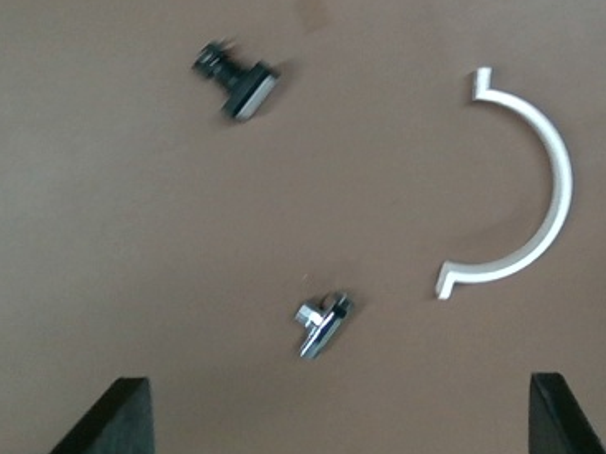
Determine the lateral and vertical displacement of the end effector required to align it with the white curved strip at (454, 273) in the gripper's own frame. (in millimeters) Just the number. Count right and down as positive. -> (68, 74)
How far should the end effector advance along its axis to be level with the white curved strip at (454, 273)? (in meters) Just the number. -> 0.362
